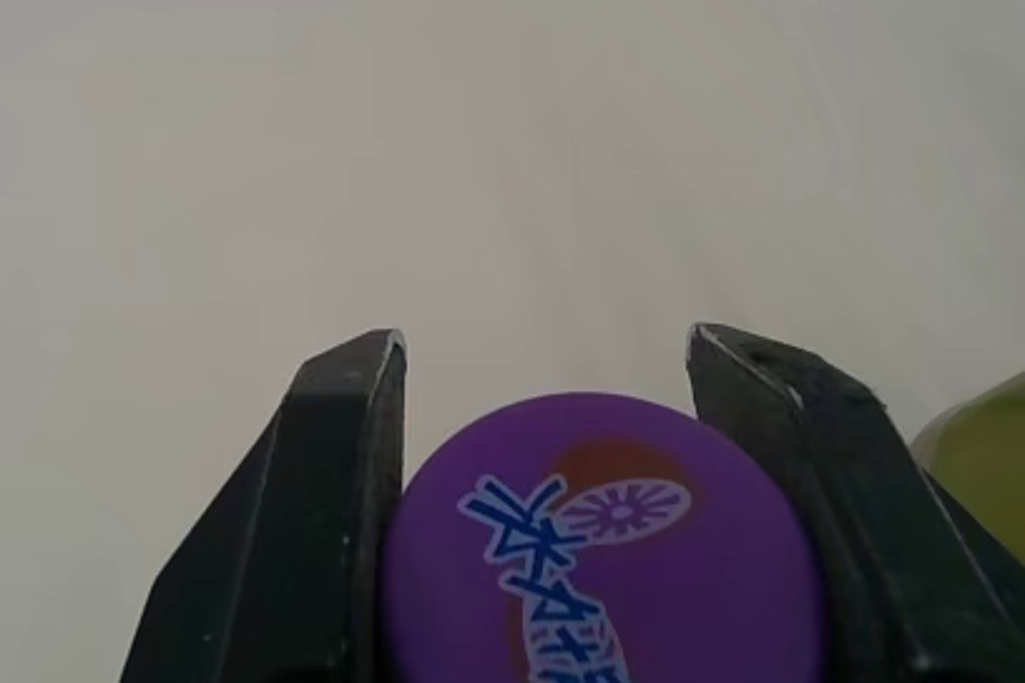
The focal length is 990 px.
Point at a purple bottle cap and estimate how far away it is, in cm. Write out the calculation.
Location: (604, 616)
Edge pixels: (385, 629), (820, 629)
Size in the image = 820 - 385 = 435 px
Actual size: about 2.8 cm
Distance = focal length * actual size / size in the image = 990 * 2.8 / 435 = 6.4 cm
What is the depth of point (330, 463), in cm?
7.0
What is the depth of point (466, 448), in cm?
7.6
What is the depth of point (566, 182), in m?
0.310
